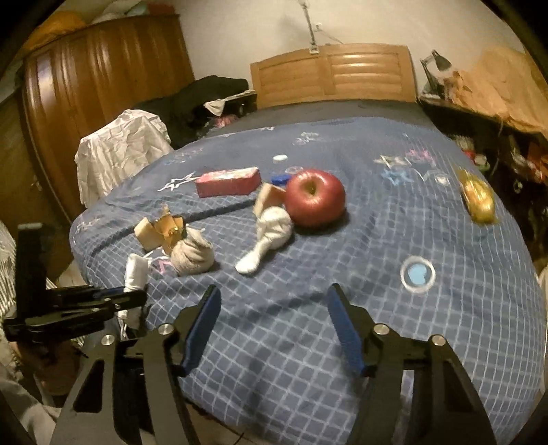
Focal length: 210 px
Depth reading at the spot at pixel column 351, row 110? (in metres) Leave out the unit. 1.084
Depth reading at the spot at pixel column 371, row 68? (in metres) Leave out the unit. 1.184
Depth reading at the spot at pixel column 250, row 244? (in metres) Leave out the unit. 0.276
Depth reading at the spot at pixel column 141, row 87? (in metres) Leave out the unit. 1.397
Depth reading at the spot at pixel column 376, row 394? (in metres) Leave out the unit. 0.041
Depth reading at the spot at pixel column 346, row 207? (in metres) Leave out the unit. 0.288
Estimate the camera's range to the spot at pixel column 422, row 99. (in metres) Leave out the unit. 0.906
